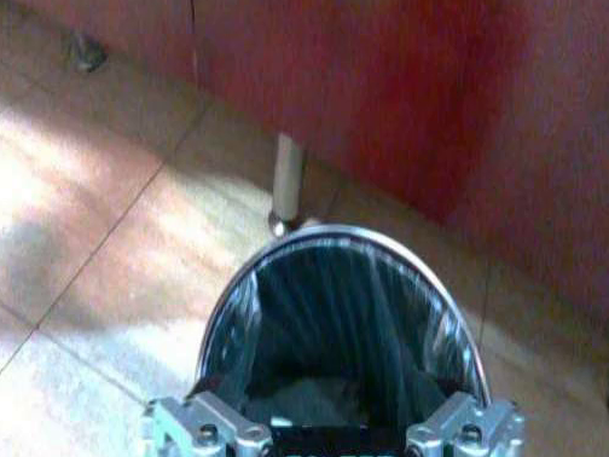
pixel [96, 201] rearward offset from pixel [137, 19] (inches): 4.8
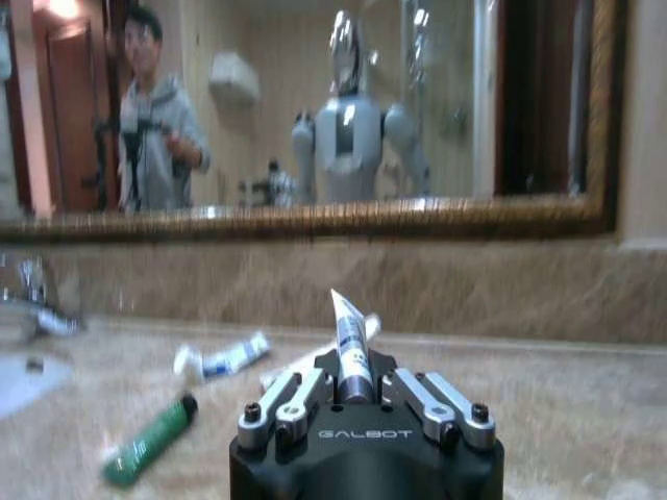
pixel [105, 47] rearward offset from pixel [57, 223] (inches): 50.3
